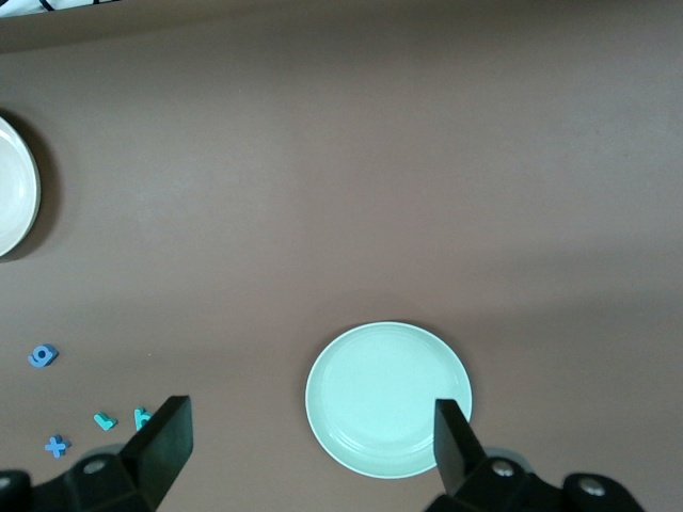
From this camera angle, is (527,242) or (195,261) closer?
(527,242)

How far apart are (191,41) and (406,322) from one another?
0.42m

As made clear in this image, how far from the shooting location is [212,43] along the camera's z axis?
1.576 ft

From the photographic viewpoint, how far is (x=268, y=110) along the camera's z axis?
0.48 metres

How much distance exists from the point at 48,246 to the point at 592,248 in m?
0.67

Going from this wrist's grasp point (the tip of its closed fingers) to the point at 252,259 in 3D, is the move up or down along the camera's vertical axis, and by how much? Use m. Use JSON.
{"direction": "up", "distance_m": 0.057}

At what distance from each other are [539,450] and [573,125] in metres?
0.39

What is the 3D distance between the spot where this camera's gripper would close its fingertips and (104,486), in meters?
0.08

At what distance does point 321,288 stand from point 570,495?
420mm

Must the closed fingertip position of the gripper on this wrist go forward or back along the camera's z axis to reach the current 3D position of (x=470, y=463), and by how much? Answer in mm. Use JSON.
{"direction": "back", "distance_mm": 51}

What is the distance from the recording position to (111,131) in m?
0.50

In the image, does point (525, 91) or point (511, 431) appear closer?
point (525, 91)

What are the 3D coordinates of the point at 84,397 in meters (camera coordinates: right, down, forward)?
(-0.348, 0.188, 0.549)

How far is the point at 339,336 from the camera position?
0.49 meters

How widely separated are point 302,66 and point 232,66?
0.274ft

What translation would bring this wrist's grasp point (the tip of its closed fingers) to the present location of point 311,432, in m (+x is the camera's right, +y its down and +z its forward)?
(-0.032, 0.166, 0.366)

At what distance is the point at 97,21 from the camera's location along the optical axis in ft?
1.60

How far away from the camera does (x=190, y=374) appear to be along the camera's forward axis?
20.99 inches

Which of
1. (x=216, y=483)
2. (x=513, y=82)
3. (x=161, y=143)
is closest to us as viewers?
(x=513, y=82)

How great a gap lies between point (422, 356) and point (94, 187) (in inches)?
18.02

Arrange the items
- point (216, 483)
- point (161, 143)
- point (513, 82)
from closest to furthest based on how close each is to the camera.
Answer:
point (513, 82) → point (161, 143) → point (216, 483)

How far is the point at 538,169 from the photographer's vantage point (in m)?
0.47

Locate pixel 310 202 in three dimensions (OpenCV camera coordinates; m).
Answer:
(-0.041, -0.066, 0.494)

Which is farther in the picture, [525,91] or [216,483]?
[216,483]

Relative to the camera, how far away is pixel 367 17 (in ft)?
1.52

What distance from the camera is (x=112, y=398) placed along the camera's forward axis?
1.791ft

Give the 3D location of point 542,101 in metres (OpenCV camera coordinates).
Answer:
(0.223, -0.175, 0.461)
